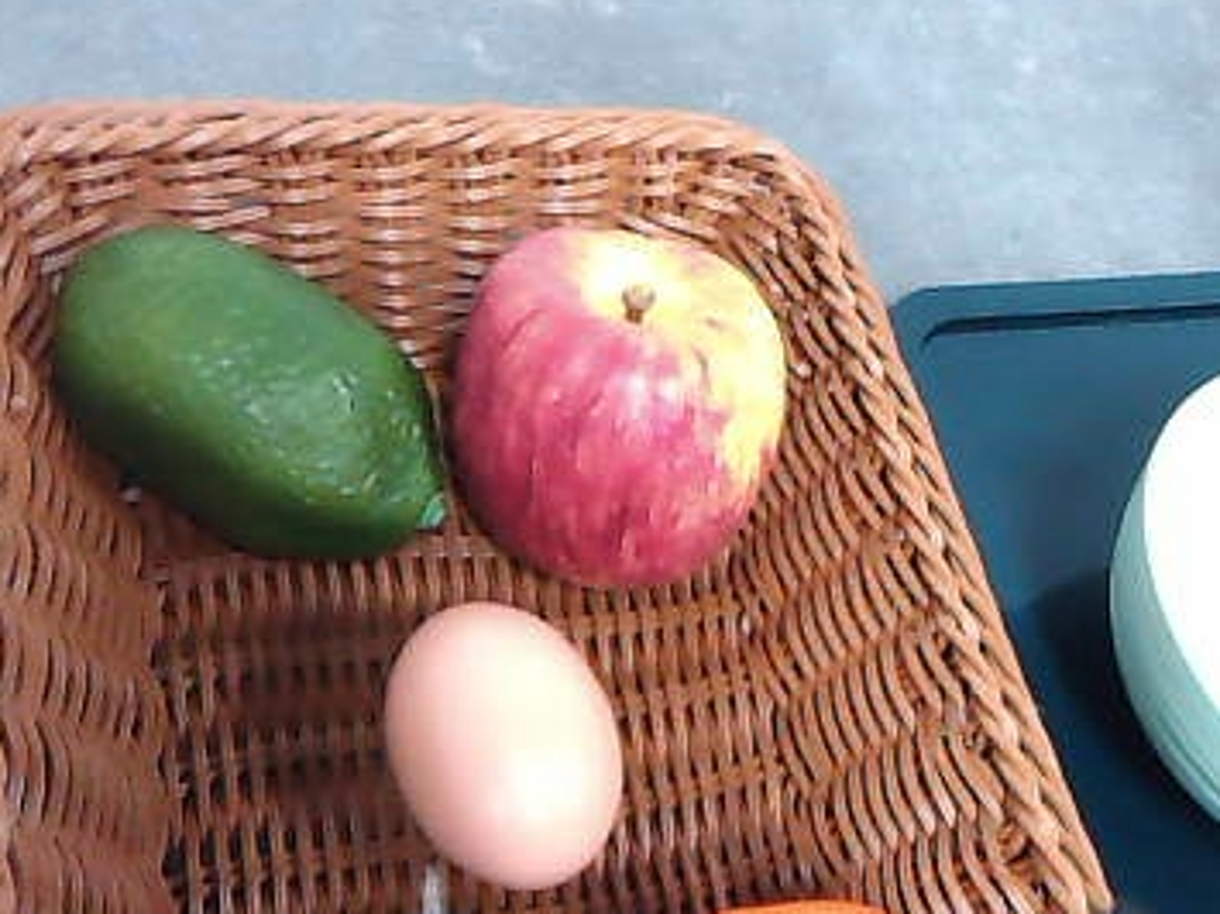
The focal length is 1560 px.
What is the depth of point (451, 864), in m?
0.320
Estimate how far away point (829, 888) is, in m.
0.338
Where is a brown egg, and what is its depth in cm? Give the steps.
Location: (506, 754)
Opposite edges: (503, 606), (503, 884)
Apparent size = 884 − 606 = 278 px
Physical size ≈ 5.5 cm
Distance = focal length × physical size ÷ apparent size = 1560 × 5.5 ÷ 278 = 30.9 cm
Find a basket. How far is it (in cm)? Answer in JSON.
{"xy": [170, 840], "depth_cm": 30.7}
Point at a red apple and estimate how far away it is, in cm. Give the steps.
Location: (620, 362)
Opposite edges: (616, 231), (616, 585)
Apparent size = 585 − 231 = 354 px
Physical size ≈ 7.6 cm
Distance = focal length × physical size ÷ apparent size = 1560 × 7.6 ÷ 354 = 33.5 cm
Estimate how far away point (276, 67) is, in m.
0.433
